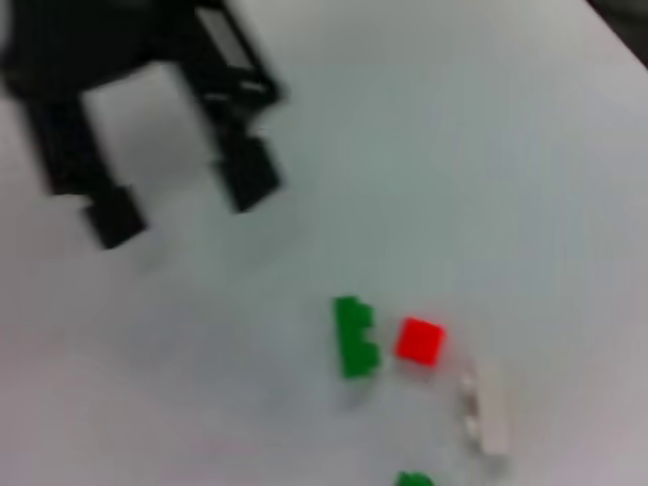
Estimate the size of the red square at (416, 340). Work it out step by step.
Real size ~ 1.6 cm
Edge pixels: (399, 335), (440, 348)
Size in the image = sqrt((440 - 399)**2 + (348 - 335)**2) = 43 px
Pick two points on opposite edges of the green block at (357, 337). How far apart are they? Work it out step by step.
Real size ~ 3.1 cm
Edge pixels: (352, 295), (362, 376)
Size in the image = sqrt((362 - 352)**2 + (376 - 295)**2) = 82 px
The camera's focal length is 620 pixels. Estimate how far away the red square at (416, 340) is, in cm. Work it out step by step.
Distance = focal length * real size / size in the image = 620 * 1.6 / 43 = 23.1 cm
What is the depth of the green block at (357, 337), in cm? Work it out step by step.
Distance = focal length * real size / size in the image = 620 * 3.1 / 82 = 23.4 cm
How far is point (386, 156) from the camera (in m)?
0.27
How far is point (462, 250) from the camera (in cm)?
24.8
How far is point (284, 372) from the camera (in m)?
0.25
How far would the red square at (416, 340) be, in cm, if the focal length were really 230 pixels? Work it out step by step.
Distance = focal length * real size / size in the image = 230 * 1.6 / 43 = 8.6 cm
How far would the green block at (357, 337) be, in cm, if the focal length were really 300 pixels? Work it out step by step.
Distance = focal length * real size / size in the image = 300 * 3.1 / 82 = 11.3 cm
